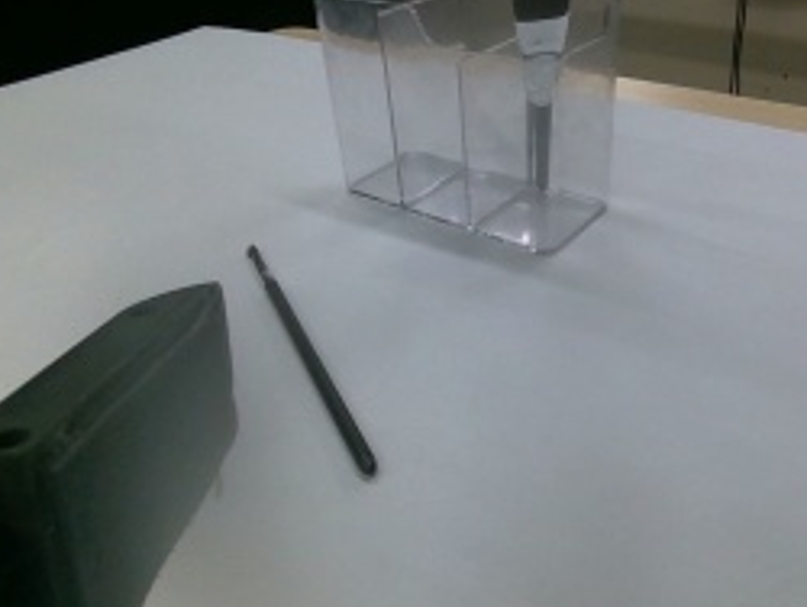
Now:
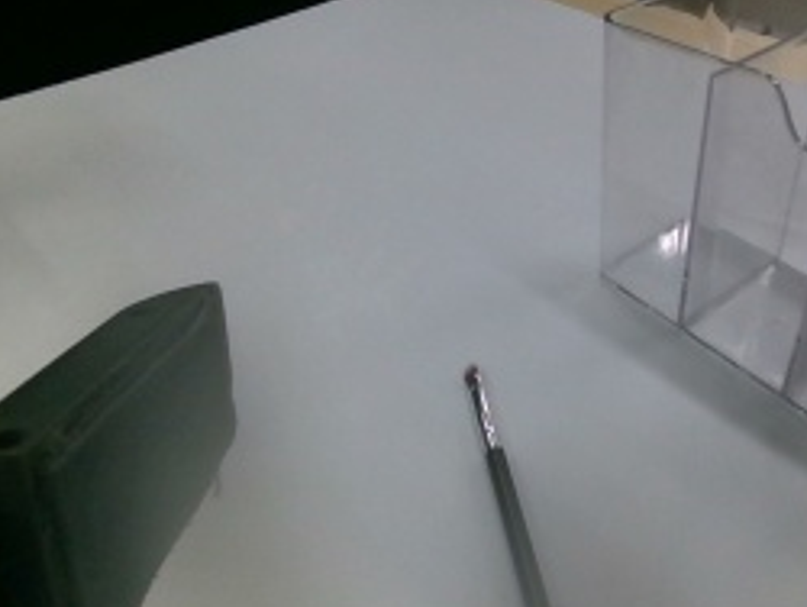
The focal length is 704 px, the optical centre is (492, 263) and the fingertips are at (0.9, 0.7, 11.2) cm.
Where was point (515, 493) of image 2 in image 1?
[289, 303]
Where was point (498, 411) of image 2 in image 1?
[274, 266]
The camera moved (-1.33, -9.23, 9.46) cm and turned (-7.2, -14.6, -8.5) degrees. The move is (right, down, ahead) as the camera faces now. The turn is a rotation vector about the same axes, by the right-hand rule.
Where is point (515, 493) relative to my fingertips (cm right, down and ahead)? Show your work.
Match in image 1: (289, 303)
Lens distortion: small
With the camera's turn undone = (289, 303) rotated by (7.2, 14.6, 8.5) degrees = (476, 198)
Disparity in y = 198 - 493 = -295 px
Pixels from centre = 198 - 263 = -65 px
Depth = (focal length * move down - pixels from centre * move ahead) / disparity = (704 * (-9.23) - (-65) * 9.46) / (-295) = (-6497.92 - (-614.9)) / (-295) = -5883.02 / (-295) = 19.9 cm
Right of the camera = (x - centre x) * depth / focal length = (515 - 492) * 19.9 / 704 = 0.7 cm
Down from the camera = (y - centre y) * depth / focal length = (493 - 263) * 19.9 / 704 = 6.5 cm
From the fingertips = (right, down, depth) - fingertips = (0.7, 6.5, 19.9) - (0.9, 0.7, 11.2) = (-0.2, 5.8, 8.7) cm
Would the fingertips close on that exact spot? no
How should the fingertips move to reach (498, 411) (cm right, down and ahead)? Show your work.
Match in image 1: (274, 266)
Lens distortion: small
With the camera's turn undone = (274, 266) rotated by (7.2, 14.6, 8.5) degrees = (467, 161)
Disparity in y = 161 - 411 = -250 px
Pixels from centre = 161 - 263 = -102 px
Depth = (focal length * move down - pixels from centre * move ahead) / disparity = (704 * (-9.23) - (-102) * 9.46) / (-250) = (-6497.92 - (-964.92)) / (-250) = -5533 / (-250) = 22.1 cm
Right of the camera = (x - centre x) * depth / focal length = (498 - 492) * 22.1 / 704 = 0.2 cm
Down from the camera = (y - centre y) * depth / focal length = (411 - 263) * 22.1 / 704 = 4.6 cm
From the fingertips = (right, down, depth) - fingertips = (0.2, 4.6, 22.1) - (0.9, 0.7, 11.2) = (-0.7, 3.9, 10.9) cm
Would the fingertips close on that exact spot? no
